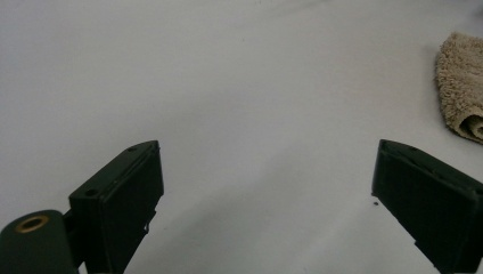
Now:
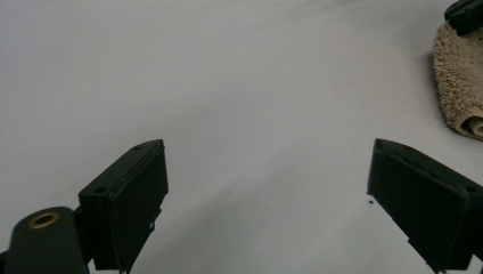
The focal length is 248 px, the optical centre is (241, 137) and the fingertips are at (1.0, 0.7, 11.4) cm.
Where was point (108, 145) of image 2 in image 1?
[102, 147]
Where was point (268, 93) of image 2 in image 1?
[261, 91]
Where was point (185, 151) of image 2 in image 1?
[181, 151]
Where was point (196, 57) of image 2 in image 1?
[187, 55]
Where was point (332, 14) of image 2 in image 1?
[314, 11]
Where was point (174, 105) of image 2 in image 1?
[169, 105]
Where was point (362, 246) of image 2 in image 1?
[362, 247]
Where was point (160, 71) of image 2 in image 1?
[151, 70]
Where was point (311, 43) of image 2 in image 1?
[300, 40]
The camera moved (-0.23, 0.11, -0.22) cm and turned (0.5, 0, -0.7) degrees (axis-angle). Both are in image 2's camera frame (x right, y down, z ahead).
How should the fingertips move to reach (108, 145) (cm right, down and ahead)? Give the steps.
Same point in image 1: (102, 147)
Lens distortion: small
With the camera's turn undone = (102, 147) rotated by (-0.5, 0, 0.7) degrees = (102, 147)
Parallax in x = 102 - 108 = -6 px, too small to triangulate
Estimated depth: about 15.5 cm
Right of the camera = (x - centre x) * depth / focal length = (108 - 241) * 15.5 / 248 = -8.3 cm
Down from the camera = (y - centre y) * depth / focal length = (145 - 137) * 15.5 / 248 = 0.5 cm
Offset = (right, down, depth) - fingertips = (-8.3, 0.5, 15.5) - (1.0, 0.7, 11.4) = (-9.3, -0.2, 4.1) cm
Between the fingers? no
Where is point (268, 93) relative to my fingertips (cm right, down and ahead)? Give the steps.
Same point in image 1: (261, 91)
Lens distortion: small
With the camera's turn undone = (261, 91) rotated by (-0.5, 0, 0.7) degrees = (262, 93)
Parallax in x = 262 - 268 = -6 px, too small to triangulate
Estimated depth: about 19.7 cm
Right of the camera = (x - centre x) * depth / focal length = (268 - 241) * 19.7 / 248 = 2.1 cm
Down from the camera = (y - centre y) * depth / focal length = (93 - 137) * 19.7 / 248 = -3.5 cm
Offset = (right, down, depth) - fingertips = (2.1, -3.5, 19.7) - (1.0, 0.7, 11.4) = (1.1, -4.2, 8.3) cm
Between the fingers? no
